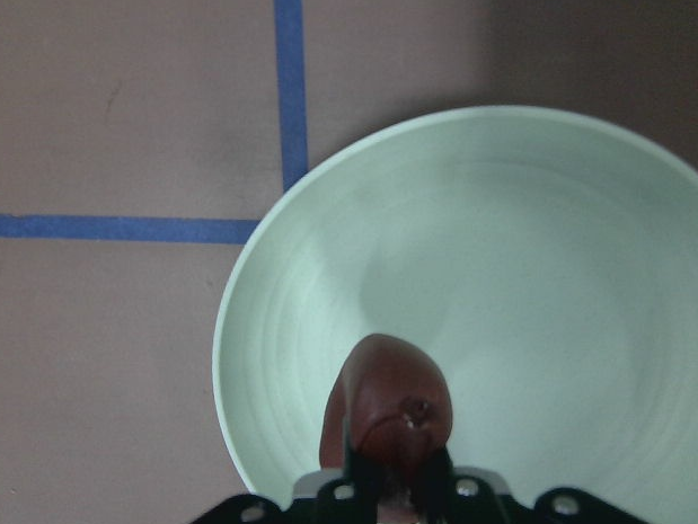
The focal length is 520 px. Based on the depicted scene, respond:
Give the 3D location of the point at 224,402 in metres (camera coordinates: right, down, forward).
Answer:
(-0.047, 0.054, 0.200)

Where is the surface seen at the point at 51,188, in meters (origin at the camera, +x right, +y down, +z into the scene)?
(-0.121, -0.030, 0.212)

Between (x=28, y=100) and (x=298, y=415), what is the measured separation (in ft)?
0.535

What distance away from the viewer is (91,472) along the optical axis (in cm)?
25.0

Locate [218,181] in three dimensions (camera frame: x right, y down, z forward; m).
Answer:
(-0.051, -0.031, 0.203)

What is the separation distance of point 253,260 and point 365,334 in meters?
0.056

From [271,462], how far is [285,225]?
10.0 centimetres

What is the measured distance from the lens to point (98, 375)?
0.769 ft

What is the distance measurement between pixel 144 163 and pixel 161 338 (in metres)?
0.075

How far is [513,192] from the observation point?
0.186 meters

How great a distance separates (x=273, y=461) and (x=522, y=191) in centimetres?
14.4

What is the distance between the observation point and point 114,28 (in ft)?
0.624

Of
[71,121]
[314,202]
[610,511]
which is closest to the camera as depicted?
[610,511]

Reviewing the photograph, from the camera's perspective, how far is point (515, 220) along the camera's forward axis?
191 millimetres

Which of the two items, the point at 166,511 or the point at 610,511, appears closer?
the point at 610,511

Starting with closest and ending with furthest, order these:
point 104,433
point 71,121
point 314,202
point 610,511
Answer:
point 610,511, point 314,202, point 71,121, point 104,433

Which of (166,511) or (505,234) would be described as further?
(166,511)

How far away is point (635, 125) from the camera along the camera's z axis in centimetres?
18.2

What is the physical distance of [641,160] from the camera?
16.2 centimetres

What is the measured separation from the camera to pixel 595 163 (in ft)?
0.558

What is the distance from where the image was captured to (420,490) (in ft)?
0.408

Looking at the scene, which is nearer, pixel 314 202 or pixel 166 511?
pixel 314 202

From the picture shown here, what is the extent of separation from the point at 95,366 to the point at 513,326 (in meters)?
0.181
